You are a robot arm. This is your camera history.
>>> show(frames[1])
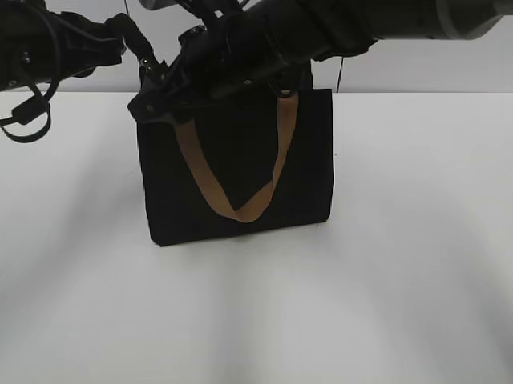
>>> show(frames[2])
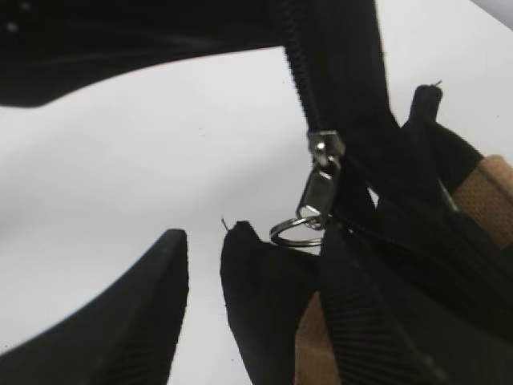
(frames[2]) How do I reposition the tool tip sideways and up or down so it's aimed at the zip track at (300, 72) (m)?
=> 0.012 to the right, then 0.056 up
